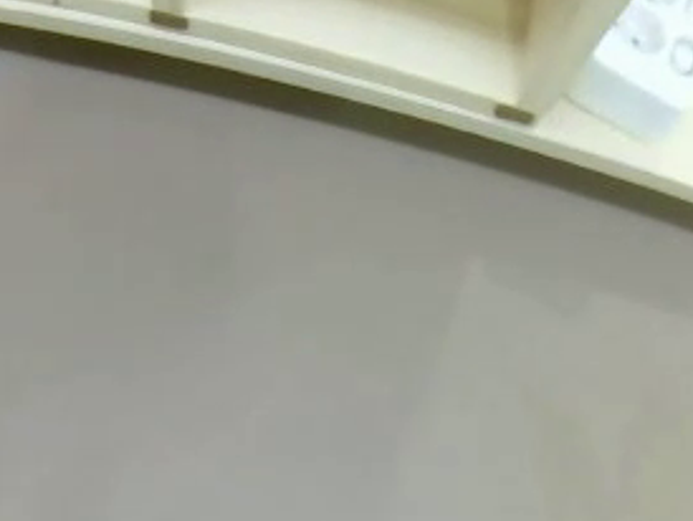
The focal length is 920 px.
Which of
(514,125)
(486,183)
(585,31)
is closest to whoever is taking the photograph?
(585,31)

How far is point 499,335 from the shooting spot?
0.507m

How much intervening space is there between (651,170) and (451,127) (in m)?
0.122

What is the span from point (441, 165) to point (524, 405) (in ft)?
0.489

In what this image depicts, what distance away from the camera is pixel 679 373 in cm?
51.9

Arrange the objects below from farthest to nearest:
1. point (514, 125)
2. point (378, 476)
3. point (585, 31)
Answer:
point (514, 125) → point (378, 476) → point (585, 31)

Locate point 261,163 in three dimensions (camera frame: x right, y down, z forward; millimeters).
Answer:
(-48, -56, 520)

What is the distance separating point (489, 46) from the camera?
1.623 feet

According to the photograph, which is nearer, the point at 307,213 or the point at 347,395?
the point at 347,395

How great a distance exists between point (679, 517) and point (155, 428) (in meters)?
0.295

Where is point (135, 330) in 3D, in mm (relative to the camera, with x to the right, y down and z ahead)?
(-110, 35, 470)

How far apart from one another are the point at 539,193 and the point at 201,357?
22.5cm

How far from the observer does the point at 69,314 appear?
18.38 inches

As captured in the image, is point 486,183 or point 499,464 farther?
point 486,183

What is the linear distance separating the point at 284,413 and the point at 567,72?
225mm

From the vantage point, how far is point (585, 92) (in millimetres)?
498

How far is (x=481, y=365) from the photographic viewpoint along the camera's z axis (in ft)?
1.633

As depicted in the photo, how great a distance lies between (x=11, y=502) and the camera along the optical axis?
42.5 cm

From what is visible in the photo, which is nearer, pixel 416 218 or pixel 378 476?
pixel 378 476

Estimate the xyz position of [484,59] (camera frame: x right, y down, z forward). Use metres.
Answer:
(0.075, -0.110, 0.491)

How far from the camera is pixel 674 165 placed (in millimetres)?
508

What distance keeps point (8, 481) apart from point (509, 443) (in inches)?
10.37

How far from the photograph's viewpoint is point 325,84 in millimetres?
498
